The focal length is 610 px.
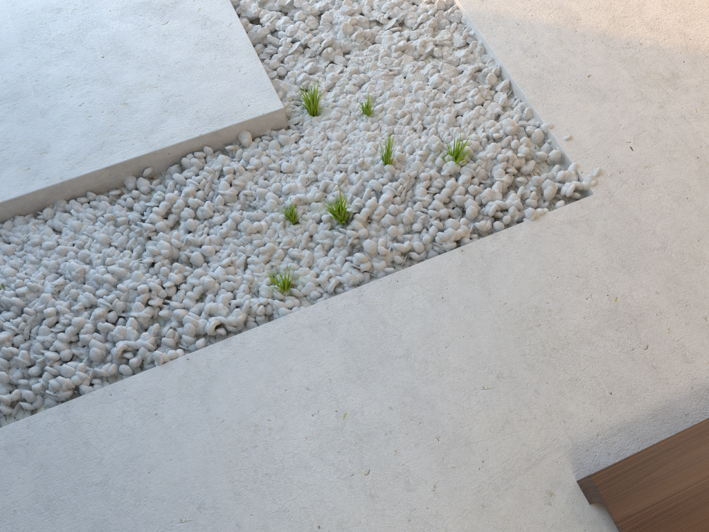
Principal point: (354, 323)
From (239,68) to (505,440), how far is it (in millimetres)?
1559

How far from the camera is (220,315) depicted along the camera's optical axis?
1.88 meters

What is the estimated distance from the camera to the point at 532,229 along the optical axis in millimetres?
1987

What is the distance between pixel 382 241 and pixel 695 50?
1462 millimetres

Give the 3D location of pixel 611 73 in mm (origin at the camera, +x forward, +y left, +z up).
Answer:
(2252, -945, 923)

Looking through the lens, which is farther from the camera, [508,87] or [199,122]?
[508,87]

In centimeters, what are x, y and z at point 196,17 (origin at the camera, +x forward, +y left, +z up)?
(227, 58, 114)

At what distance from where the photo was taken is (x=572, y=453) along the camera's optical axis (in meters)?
1.70

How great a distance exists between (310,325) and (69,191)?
94 centimetres

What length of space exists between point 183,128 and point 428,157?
0.84m

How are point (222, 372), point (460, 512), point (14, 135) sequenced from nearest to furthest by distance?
point (460, 512), point (222, 372), point (14, 135)

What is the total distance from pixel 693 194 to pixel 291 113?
141 centimetres

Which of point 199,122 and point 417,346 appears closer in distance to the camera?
point 417,346

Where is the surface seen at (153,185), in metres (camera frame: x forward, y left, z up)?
(2.08, 0.69, 0.47)

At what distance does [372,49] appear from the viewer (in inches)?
91.0

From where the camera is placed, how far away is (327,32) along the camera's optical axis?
2.36m

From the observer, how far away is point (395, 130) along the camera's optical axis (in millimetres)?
2158

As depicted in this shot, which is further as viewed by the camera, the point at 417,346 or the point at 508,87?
the point at 508,87

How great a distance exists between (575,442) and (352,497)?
2.12 ft

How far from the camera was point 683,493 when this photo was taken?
156 centimetres

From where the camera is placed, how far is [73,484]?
1663mm

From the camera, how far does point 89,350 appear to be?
6.06ft

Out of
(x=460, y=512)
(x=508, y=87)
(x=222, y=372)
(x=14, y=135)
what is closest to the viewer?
(x=460, y=512)
